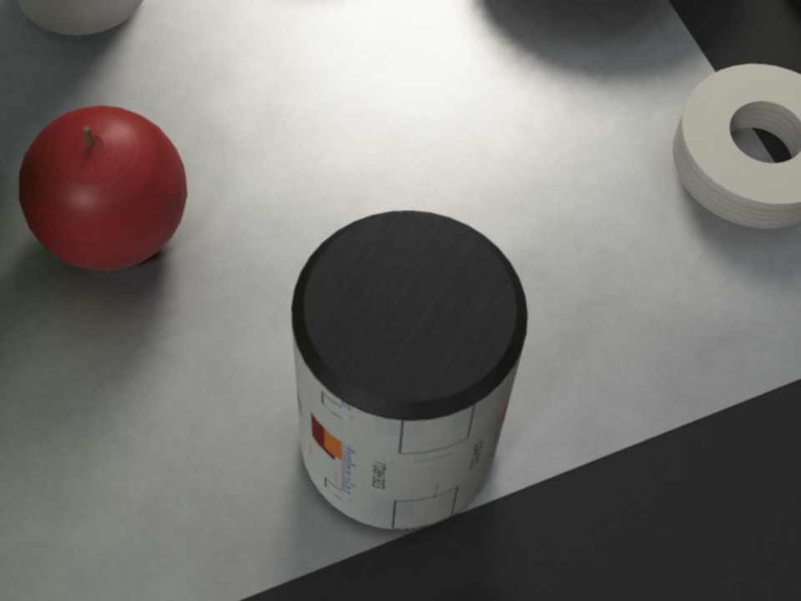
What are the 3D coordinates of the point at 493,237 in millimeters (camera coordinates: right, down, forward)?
(39, -26, 555)

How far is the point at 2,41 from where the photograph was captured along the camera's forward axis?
594mm

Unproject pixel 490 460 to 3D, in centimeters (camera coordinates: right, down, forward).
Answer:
(3.2, 5.7, 47.6)

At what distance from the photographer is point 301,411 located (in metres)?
0.454

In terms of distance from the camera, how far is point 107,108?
51.6 cm

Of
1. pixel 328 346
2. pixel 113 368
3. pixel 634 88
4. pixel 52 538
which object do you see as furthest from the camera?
pixel 634 88

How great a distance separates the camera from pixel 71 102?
0.580 m

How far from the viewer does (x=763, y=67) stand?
57.8cm

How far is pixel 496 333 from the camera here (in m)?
0.410

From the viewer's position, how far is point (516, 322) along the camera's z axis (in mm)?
412

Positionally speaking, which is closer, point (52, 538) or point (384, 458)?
point (384, 458)

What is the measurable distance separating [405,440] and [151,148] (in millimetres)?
167

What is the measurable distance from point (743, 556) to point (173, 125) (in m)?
0.294

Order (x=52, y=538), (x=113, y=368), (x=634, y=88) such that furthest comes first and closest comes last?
(x=634, y=88), (x=113, y=368), (x=52, y=538)

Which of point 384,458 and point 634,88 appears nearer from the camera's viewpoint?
point 384,458

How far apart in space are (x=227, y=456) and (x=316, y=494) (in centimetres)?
3.7

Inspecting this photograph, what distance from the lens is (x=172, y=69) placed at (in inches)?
23.24

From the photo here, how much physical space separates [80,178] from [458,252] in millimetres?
157

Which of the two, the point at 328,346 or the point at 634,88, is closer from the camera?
the point at 328,346

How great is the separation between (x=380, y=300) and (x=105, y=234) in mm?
137

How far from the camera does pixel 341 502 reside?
0.481m

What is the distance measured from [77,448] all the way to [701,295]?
0.255 metres

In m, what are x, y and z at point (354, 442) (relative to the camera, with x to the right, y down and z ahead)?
(-0.015, 0.045, 0.426)
